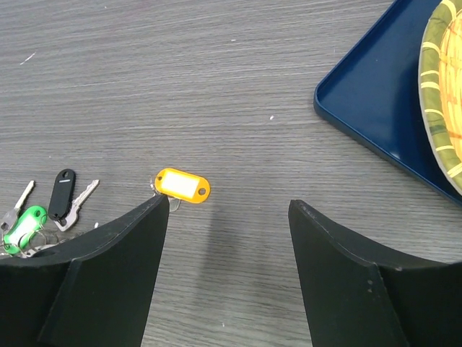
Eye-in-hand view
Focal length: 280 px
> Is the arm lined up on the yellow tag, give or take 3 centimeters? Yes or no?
no
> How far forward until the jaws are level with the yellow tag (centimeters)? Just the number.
5.8
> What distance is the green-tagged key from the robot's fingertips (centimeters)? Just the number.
20.8
